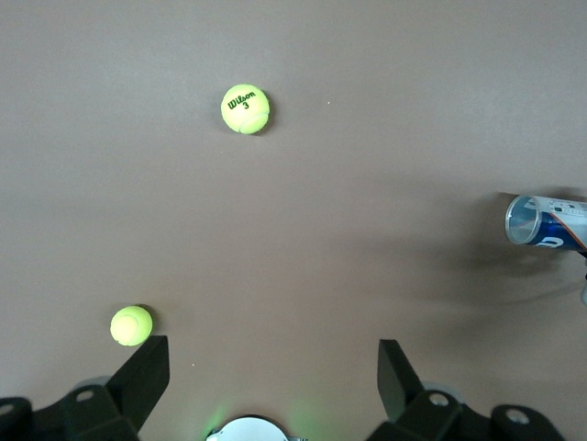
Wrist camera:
Distance from the fingertips to the tennis ball at 245,103: 402 mm.
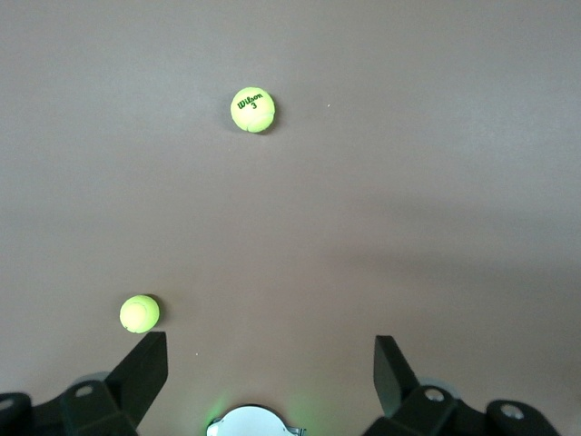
Distance from the fingertips to the tennis ball at 252,104: 441 mm.
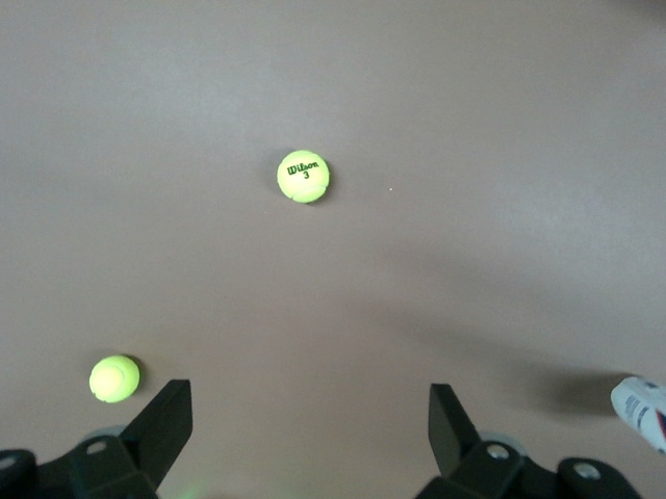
Distance from the fingertips to the tennis ball at 304,176: 390 mm.
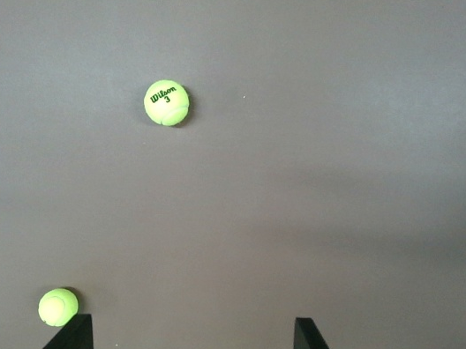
Distance from the fingertips to the tennis ball at 166,100: 413 mm.
